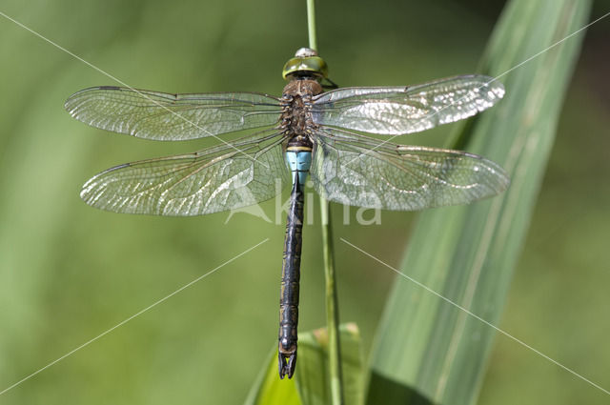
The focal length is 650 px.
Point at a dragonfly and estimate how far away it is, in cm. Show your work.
Pixel: (294, 154)
Edge pixels: (84, 185), (499, 166)
Apparent span = √((499 − 84)² + (185 − 166)²) = 415 px
True span ≈ 8.9 cm
Distance = focal length × true span ÷ apparent span = 650 × 8.9 ÷ 415 = 13.9 cm
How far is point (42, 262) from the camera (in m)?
0.193
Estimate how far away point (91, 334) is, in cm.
19.2
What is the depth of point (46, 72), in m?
0.201
